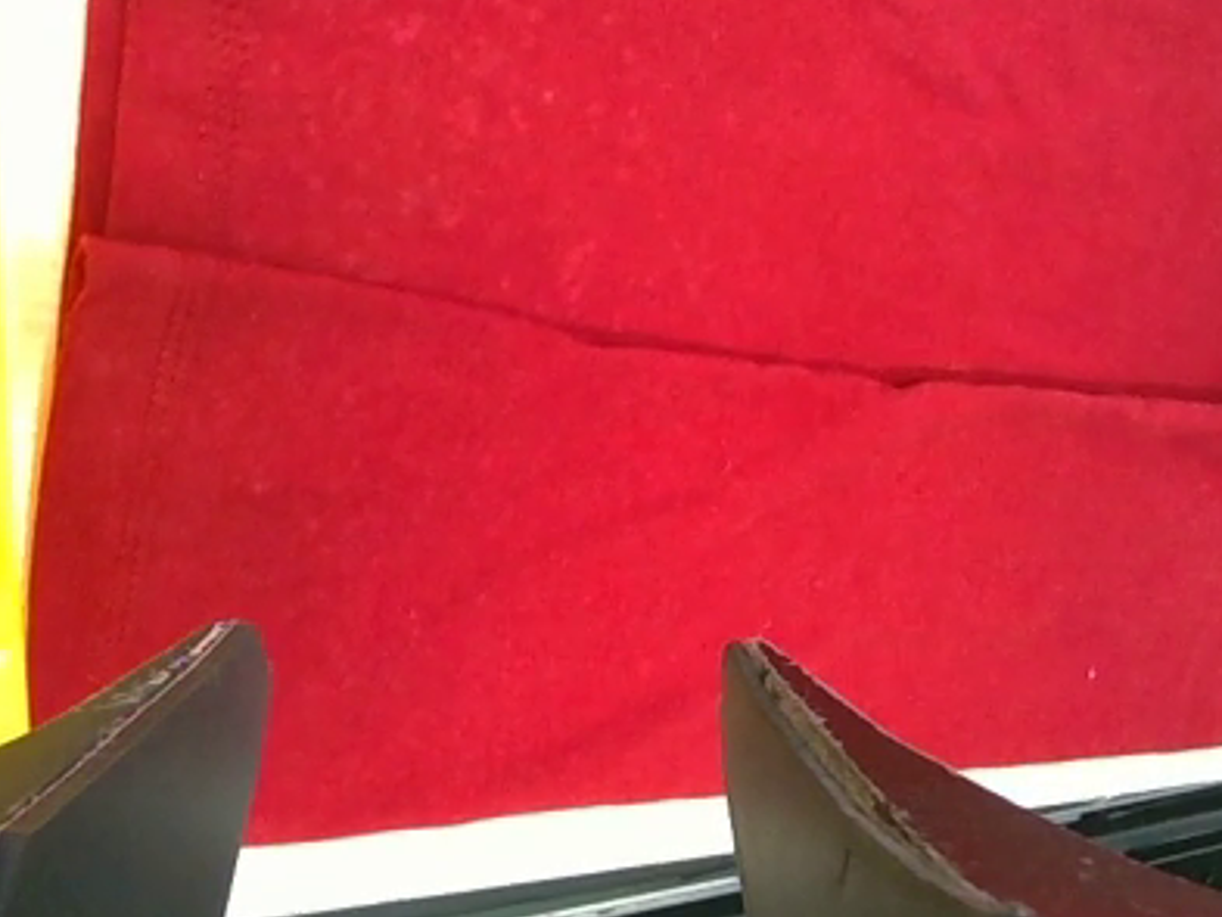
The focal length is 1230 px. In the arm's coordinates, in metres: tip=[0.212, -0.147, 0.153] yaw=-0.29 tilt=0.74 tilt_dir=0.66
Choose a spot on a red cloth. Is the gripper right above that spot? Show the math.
Red cloth: pixel (785, 228)
Where the gripper would land: (223, 430)
Error right in the image ~ 0.147 m
Error up in the image ~ 0.038 m
Image right, in the arm's axes = (cos(yaw), sin(yaw)) = (cos(-0.29), sin(-0.29)) = (0.958, -0.286)
Image up, in the arm's axes = (-sin(yaw), cos(yaw)) = (0.286, 0.958)
Move = error right * image right + error up * image up = 0.147 * (0.958, -0.286) + 0.038 * (0.286, 0.958) = (0.152, -0.006) m
Target = tip + move = (0.212, -0.147) + (0.152, -0.006) = (0.364, -0.153) m
Distance to move = sqrt(0.152**2 + (-0.006)**2) = 0.152 m
Lined up (within 0.02 m)? 0.152 >= 0.02, so no
